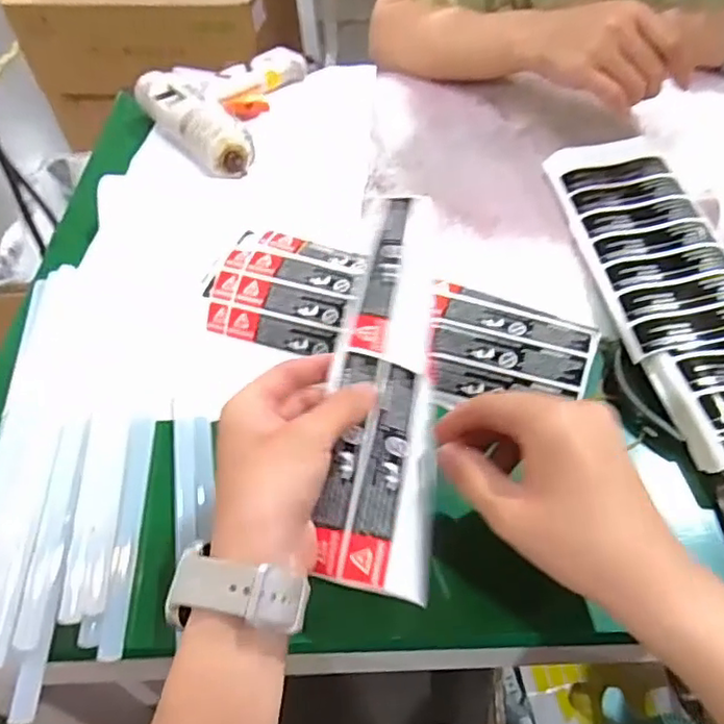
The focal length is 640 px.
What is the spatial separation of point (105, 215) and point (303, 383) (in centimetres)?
29.7

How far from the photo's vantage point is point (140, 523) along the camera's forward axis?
369 mm

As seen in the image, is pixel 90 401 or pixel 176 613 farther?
pixel 90 401

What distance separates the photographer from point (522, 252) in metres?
0.483

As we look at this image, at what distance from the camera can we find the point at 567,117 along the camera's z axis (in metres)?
0.613

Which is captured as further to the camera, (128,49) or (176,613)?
(128,49)

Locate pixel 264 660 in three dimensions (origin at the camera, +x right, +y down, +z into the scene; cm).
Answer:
(-4.1, 12.6, 26.5)

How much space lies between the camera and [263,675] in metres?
0.264

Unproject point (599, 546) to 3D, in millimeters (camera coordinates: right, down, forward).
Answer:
(99, 77, 259)

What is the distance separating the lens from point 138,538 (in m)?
0.363

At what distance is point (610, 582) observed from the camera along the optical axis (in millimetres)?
255

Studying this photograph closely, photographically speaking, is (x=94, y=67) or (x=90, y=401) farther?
(x=94, y=67)

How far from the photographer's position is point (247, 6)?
169.5 cm

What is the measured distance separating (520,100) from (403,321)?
37.5 centimetres

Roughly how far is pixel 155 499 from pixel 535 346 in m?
0.252

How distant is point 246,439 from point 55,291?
266mm

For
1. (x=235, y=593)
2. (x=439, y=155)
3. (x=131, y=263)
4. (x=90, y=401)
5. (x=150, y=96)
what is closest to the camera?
(x=235, y=593)

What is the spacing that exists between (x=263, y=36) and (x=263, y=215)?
1441 millimetres

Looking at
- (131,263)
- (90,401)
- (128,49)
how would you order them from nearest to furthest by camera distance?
(90,401), (131,263), (128,49)

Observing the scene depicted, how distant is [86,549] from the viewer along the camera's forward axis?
1.142 feet

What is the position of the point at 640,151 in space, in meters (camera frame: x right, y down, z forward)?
(0.221, -0.166, 0.513)

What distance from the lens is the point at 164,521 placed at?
0.380 m

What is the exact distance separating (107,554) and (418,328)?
8.37 inches
